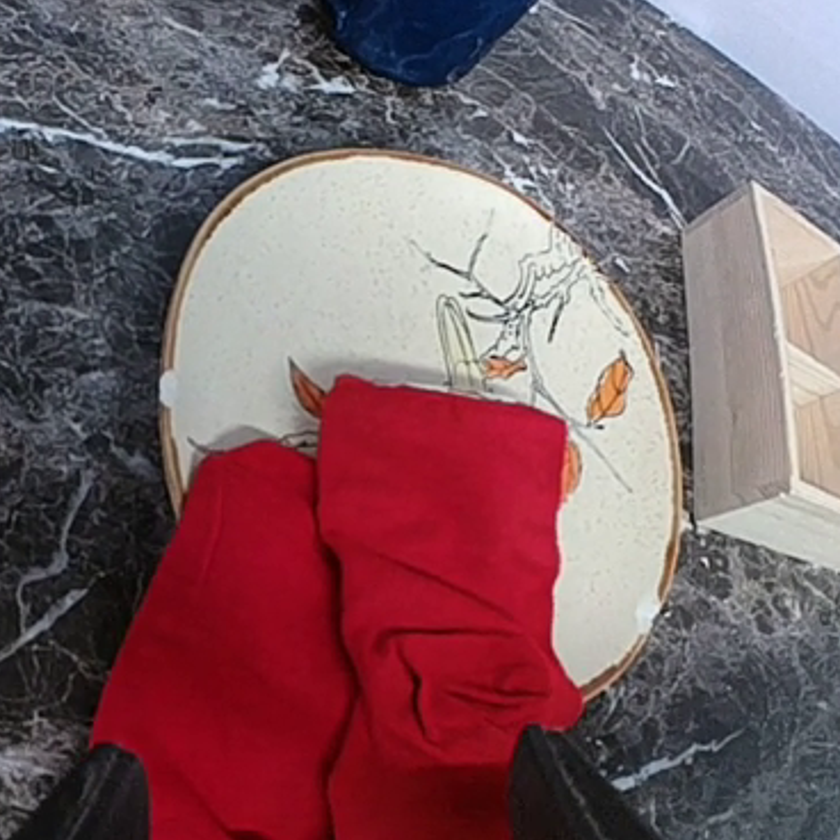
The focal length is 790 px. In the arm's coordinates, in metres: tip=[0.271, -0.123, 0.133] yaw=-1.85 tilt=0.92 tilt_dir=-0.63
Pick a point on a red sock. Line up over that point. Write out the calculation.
Red sock: at (227, 692)
Spot straight below the gripper: (134, 726)
Offset right in the image ≈ 0.021 m
Offset up in the image ≈ 0.010 m
Image right, in the arm's axes = (cos(yaw), sin(yaw)) = (cos(-1.85), sin(-1.85)) = (-0.276, -0.961)
Image up, in the arm's axes = (-sin(yaw), cos(yaw)) = (0.961, -0.276)
Move = offset right · image right + offset up · image up = 0.021 · (-0.276, -0.961) + 0.010 · (0.961, -0.276) = (0.004, -0.023) m
Goal = tip + move = (0.271, -0.123) + (0.004, -0.023) = (0.275, -0.146) m
Distance to move = √(0.004² + (-0.023)²) = 0.023 m
Already lined up (within 0.02 m)? 0.023 ≥ 0.02, so no
